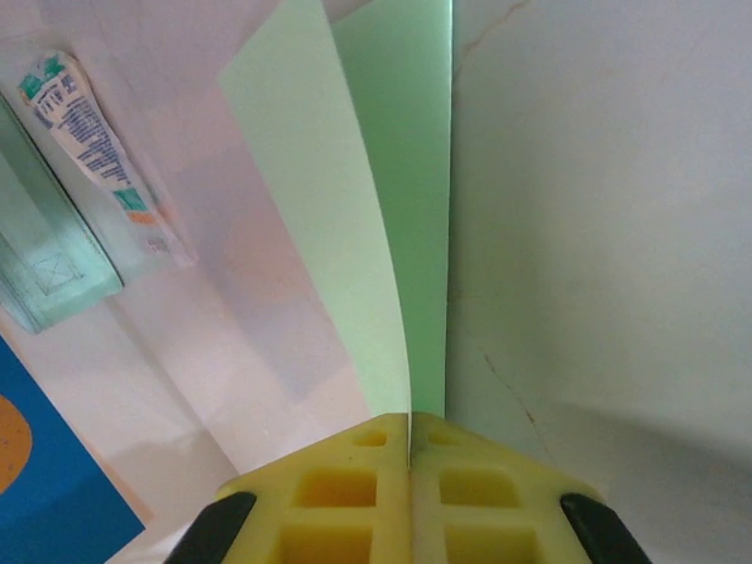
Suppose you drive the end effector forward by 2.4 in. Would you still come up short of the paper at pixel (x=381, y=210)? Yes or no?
No.
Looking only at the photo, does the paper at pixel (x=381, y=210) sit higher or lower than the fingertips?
Higher.
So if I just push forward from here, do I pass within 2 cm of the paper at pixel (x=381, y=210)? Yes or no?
No.
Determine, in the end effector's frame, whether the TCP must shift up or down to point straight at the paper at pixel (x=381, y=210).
Up.
